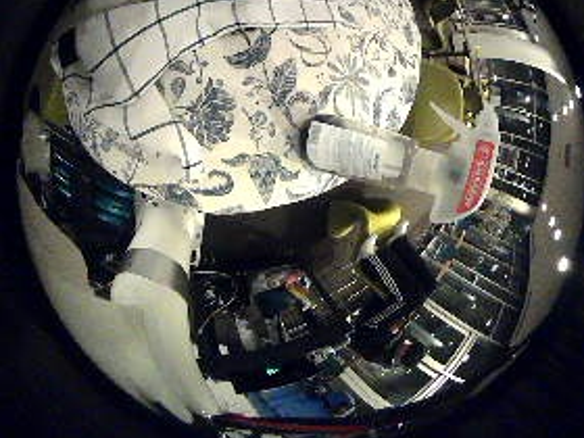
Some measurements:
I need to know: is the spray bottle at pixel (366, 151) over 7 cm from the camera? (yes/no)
yes
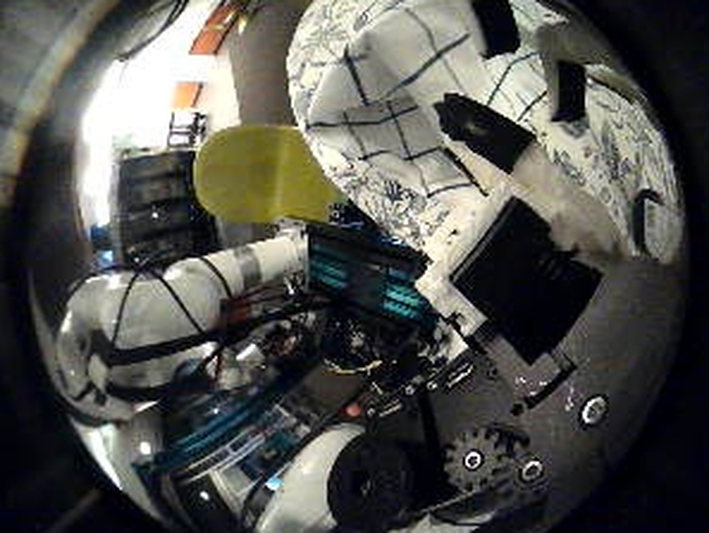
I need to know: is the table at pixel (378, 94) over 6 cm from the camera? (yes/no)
yes
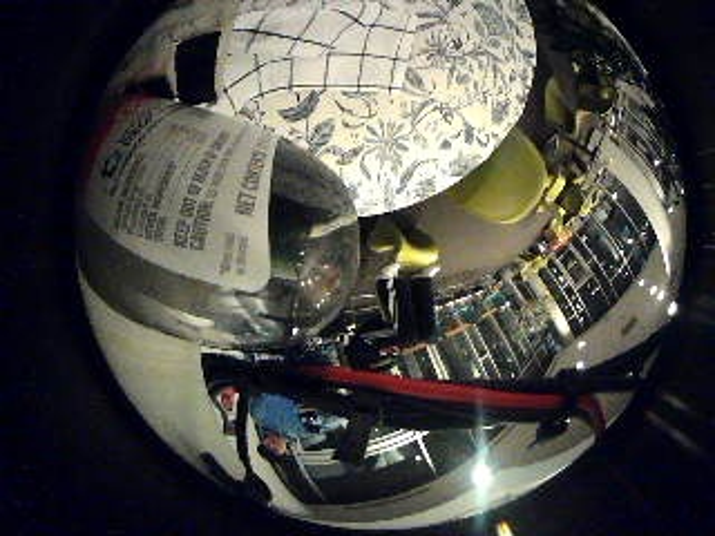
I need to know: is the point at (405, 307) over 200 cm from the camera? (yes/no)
no
